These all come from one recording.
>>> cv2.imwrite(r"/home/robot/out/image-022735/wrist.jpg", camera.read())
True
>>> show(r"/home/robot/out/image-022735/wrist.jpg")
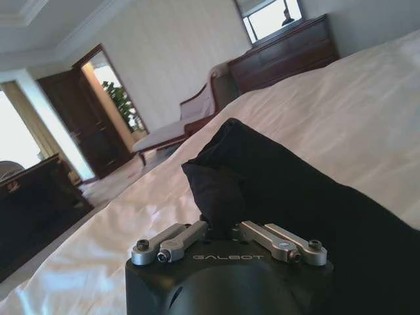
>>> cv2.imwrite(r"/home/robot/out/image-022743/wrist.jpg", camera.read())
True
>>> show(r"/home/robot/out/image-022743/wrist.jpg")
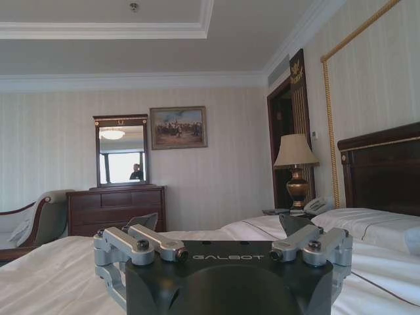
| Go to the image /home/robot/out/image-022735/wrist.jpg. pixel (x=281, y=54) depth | 2.75 meters |
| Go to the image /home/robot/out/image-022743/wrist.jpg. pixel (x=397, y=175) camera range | 1.53 meters |
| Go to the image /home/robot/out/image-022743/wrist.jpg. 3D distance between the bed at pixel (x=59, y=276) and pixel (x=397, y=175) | 1.82 meters |
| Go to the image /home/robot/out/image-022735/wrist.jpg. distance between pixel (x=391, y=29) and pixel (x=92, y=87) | 4.57 meters |
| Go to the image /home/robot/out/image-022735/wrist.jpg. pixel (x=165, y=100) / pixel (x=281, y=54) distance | 2.07 meters |
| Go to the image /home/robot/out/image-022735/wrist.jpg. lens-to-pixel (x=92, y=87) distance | 4.75 meters |
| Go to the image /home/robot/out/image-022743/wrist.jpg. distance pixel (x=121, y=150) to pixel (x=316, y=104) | 2.49 meters |
